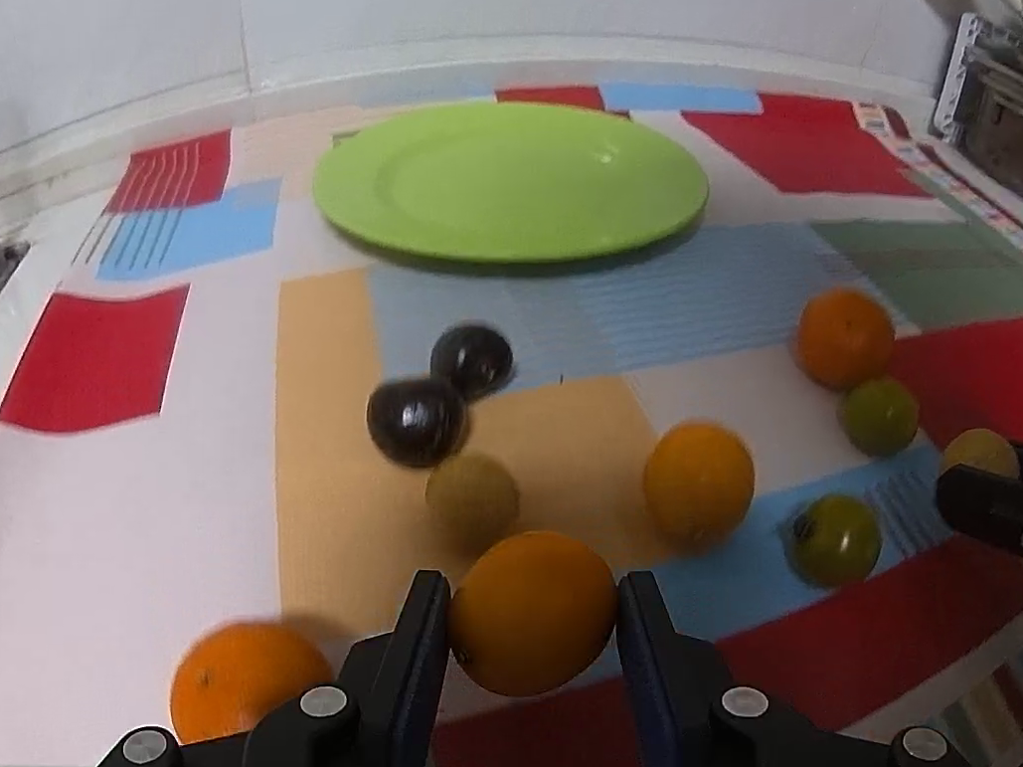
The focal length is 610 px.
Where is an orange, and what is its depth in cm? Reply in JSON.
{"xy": [537, 603], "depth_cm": 10.5}
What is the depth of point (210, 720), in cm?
10.4
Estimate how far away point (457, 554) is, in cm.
17.2
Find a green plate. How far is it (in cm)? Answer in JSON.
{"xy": [465, 181], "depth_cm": 32.9}
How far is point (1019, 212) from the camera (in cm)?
42.0
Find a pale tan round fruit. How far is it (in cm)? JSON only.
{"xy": [470, 495], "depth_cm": 16.2}
